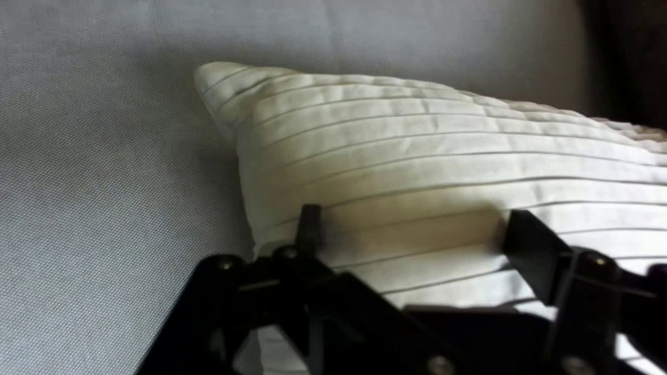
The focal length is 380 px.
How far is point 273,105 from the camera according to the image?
175mm

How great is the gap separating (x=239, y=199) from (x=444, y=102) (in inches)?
5.63

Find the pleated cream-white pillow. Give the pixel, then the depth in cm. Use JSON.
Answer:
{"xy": [417, 140], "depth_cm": 16.6}

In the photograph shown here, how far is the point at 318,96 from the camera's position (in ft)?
0.577

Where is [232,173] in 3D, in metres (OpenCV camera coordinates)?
(-0.070, -0.010, 0.256)

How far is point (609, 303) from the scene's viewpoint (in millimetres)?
89

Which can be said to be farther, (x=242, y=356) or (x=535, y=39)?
(x=535, y=39)

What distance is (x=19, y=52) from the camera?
23.4cm

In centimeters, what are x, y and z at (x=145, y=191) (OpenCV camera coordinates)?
(-11.7, 0.2, 23.5)

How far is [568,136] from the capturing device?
191 mm

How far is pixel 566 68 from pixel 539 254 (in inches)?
14.48

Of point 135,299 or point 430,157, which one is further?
point 135,299

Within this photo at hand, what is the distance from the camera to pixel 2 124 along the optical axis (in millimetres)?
220

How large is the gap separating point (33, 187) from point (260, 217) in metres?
0.146

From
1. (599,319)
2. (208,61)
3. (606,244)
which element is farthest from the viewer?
(208,61)

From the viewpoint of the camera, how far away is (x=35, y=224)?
21.2cm

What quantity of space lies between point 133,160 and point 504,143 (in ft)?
0.696

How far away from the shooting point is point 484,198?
15.9cm
